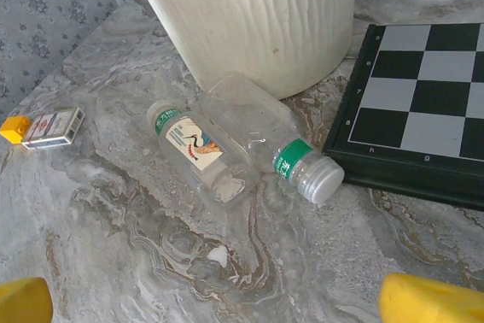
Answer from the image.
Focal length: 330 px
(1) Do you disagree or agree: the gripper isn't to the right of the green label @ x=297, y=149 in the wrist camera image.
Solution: agree
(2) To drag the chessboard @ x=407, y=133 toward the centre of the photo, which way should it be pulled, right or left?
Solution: left
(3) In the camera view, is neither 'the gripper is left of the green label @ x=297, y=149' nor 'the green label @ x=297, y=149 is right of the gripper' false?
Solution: yes
